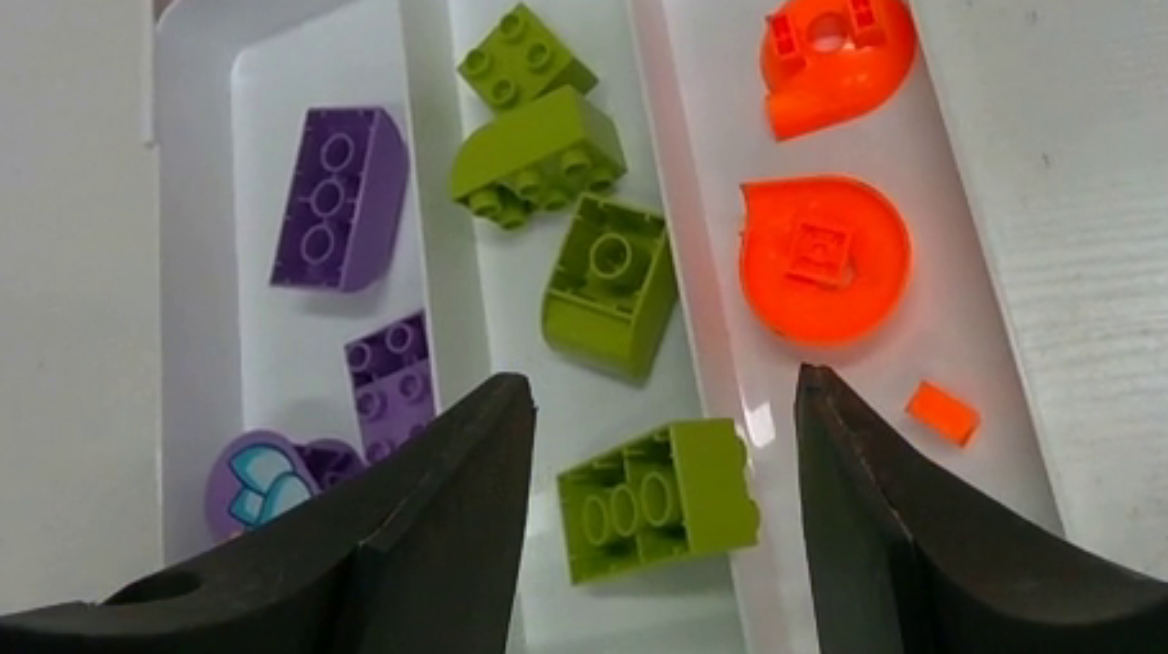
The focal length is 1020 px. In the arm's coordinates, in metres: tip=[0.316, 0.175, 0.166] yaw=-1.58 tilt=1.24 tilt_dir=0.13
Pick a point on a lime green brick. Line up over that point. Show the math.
Lime green brick: pixel (661, 498)
Where the gripper would land: (874, 492)
Offset right in the image ≈ -0.045 m
Offset up in the image ≈ -0.003 m
Image right, in the arm's axes = (cos(yaw), sin(yaw)) = (cos(-1.58), sin(-1.58)) = (-0.009, -1.000)
Image up, in the arm's axes = (-sin(yaw), cos(yaw)) = (1.000, -0.009)
Move = offset right × image right + offset up × image up = -0.045 × (-0.009, -1.000) + (-0.003) × (1.000, -0.009) = (-0.003, 0.045) m
New position = tip + move = (0.316, 0.175) + (-0.003, 0.045) = (0.313, 0.220) m
Distance to move = √((-0.003)² + 0.045²) = 0.045 m
Lined up to begin with (within 0.02 m)? 0.045 ≥ 0.02, so no
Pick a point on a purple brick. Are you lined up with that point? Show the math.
Purple brick: pixel (347, 188)
Where the gripper would land: (874, 492)
Offset right in the image ≈ -0.163 m
Offset up in the image ≈ 0.104 m
Image right, in the arm's axes = (cos(yaw), sin(yaw)) = (cos(-1.58), sin(-1.58)) = (-0.009, -1.000)
Image up, in the arm's axes = (-sin(yaw), cos(yaw)) = (1.000, -0.009)
Move = offset right × image right + offset up × image up = -0.163 × (-0.009, -1.000) + 0.104 × (1.000, -0.009) = (0.105, 0.162) m
New position = tip + move = (0.316, 0.175) + (0.105, 0.162) = (0.421, 0.337) m
Distance to move = √(0.105² + 0.162²) = 0.193 m
Lined up (within 0.02 m)? 0.193 ≥ 0.02, so no
